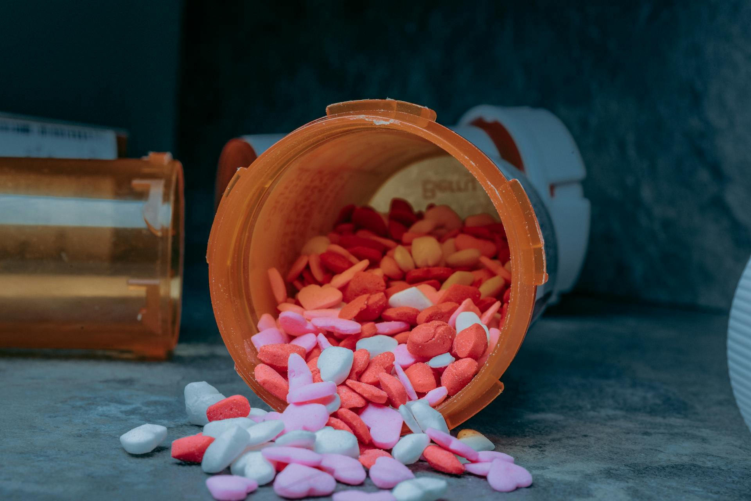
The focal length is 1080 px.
Of the two, the pink heart candy at 292,455 and the white bottle cap at 547,176, which one is farther back? The white bottle cap.
Tell me how far into the scene the pill bottle rim at 402,123 sits, measured from the camera. No need to be exact. 6 inches.
What depth does the camera see the heart-shaped candy at 507,476 at? No need to be exact. 5 inches.
Tell me how far into the scene the surface at 702,19 sits, measured from the camera. No need to be exact. 10 inches.
Please tell me the depth of the surface at 441,362 as seen from the camera. No need to be exact. 6 inches.
